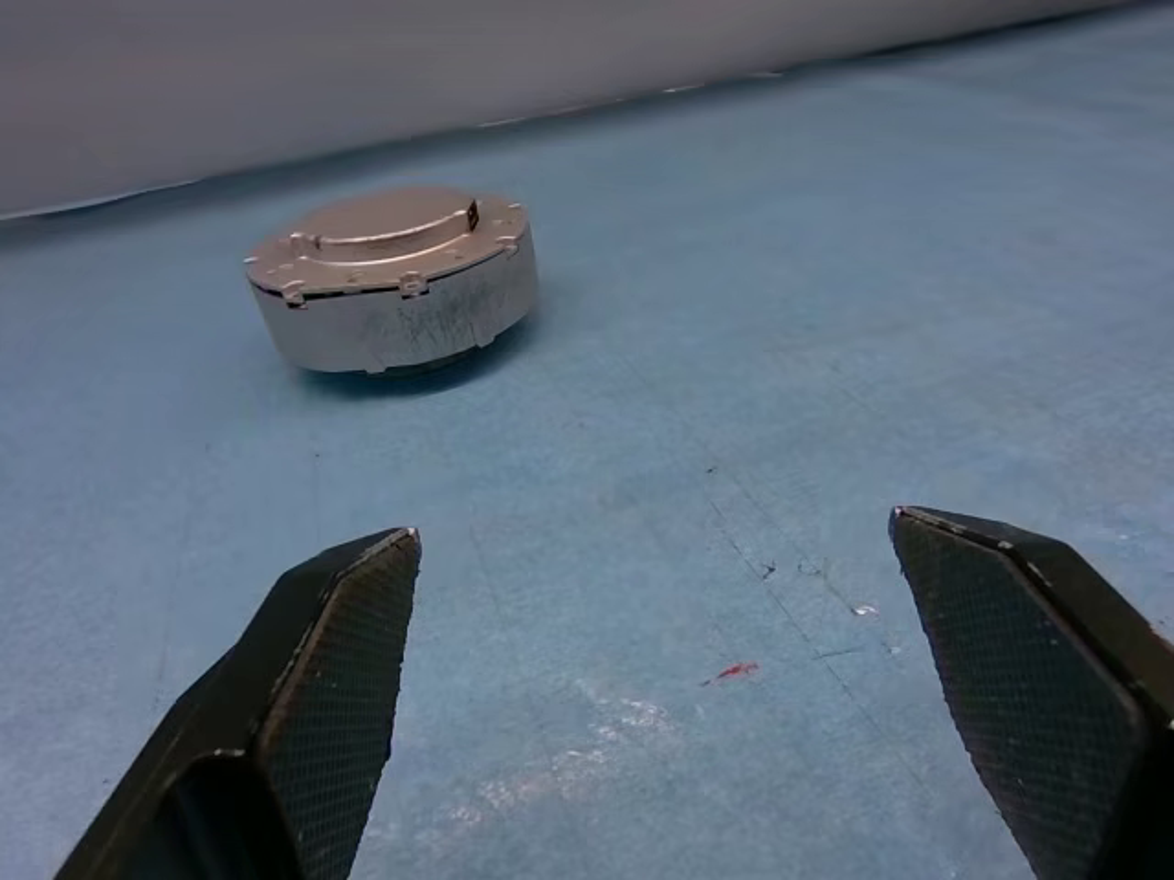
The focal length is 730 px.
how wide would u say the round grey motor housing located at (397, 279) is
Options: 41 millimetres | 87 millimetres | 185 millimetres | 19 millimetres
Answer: 87 millimetres
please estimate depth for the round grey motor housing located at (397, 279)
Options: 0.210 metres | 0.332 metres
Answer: 0.210 metres
